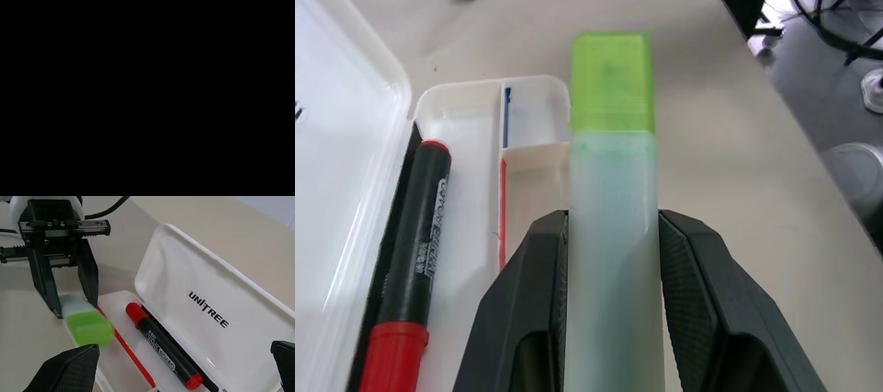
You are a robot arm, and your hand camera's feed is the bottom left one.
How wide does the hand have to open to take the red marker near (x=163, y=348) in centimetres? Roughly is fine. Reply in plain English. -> About 2 cm across.
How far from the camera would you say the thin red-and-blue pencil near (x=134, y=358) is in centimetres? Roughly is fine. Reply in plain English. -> Depth: 25 cm.
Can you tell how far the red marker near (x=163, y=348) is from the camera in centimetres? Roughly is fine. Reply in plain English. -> Maybe 26 cm.
